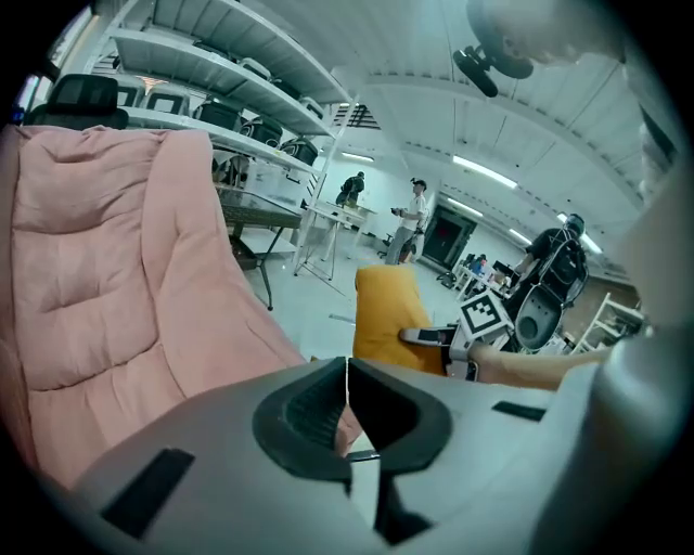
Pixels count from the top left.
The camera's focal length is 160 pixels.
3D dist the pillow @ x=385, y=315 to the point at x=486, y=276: 414 centimeters
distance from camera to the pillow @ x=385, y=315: 34 centimeters
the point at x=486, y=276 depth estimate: 307 centimeters
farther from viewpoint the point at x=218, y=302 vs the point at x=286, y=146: the point at x=286, y=146
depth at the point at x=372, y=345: 32 centimeters
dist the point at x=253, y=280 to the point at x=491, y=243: 598 centimeters
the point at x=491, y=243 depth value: 398 centimeters
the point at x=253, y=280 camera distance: 126 centimeters
